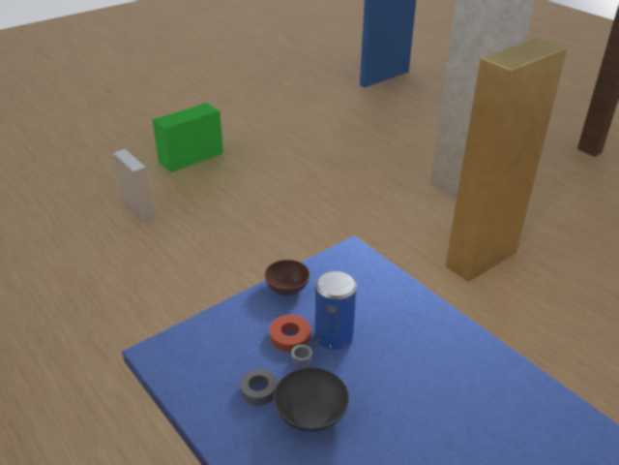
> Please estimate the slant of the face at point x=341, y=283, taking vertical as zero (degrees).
90°
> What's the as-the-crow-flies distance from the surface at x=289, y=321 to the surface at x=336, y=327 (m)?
0.099 meters
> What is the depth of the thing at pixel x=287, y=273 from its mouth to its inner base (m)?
0.033 meters
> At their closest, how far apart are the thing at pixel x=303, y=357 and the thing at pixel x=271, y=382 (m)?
0.047 meters
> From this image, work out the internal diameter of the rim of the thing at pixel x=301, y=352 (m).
0.025 meters
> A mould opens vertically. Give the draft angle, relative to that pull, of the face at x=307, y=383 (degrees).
41°
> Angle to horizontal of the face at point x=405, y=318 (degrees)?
0°
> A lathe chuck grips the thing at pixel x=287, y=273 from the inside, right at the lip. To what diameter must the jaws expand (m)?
0.079 meters
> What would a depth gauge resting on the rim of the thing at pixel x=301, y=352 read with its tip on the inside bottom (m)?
0.016 meters
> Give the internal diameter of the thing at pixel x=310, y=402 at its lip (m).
0.110 meters
